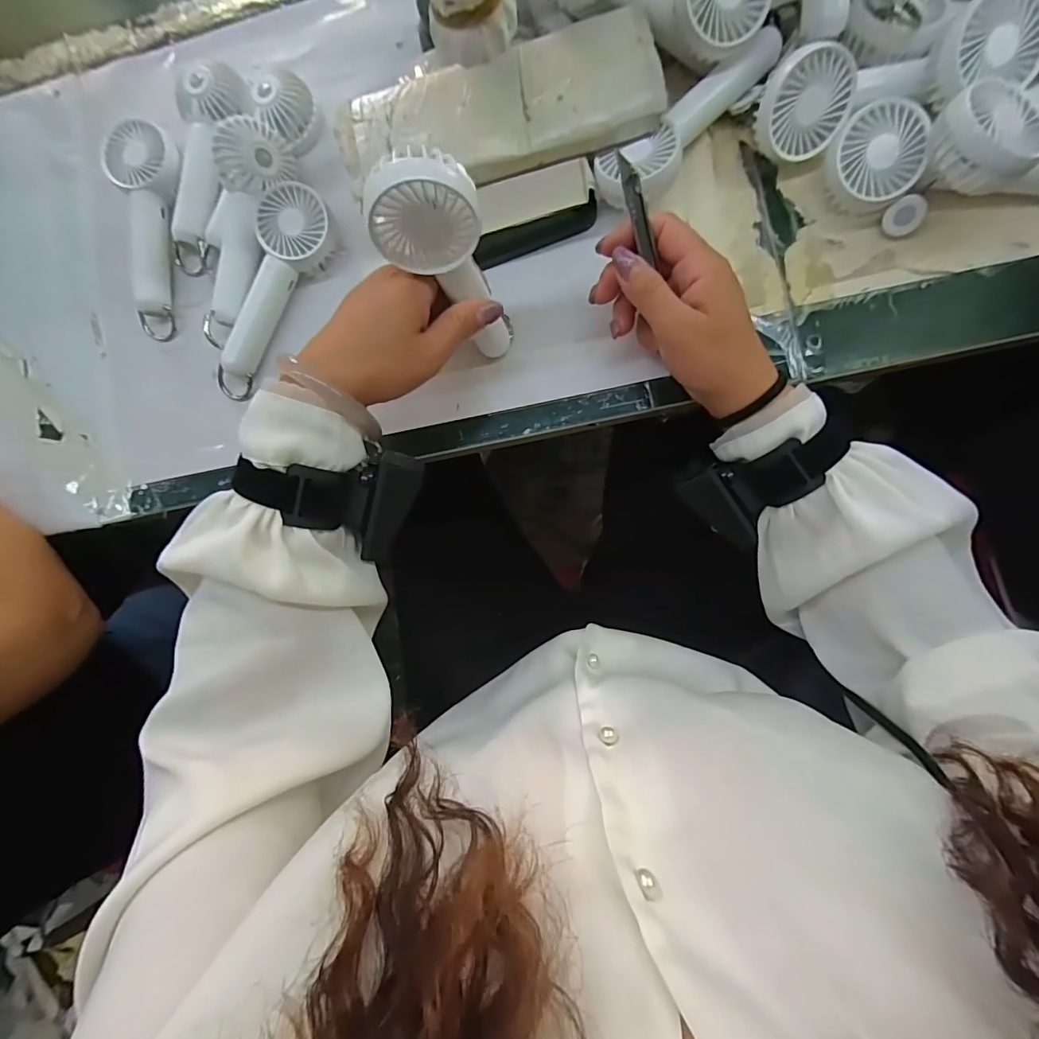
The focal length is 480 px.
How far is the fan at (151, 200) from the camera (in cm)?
38.8
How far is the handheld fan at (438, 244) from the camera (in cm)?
28.7
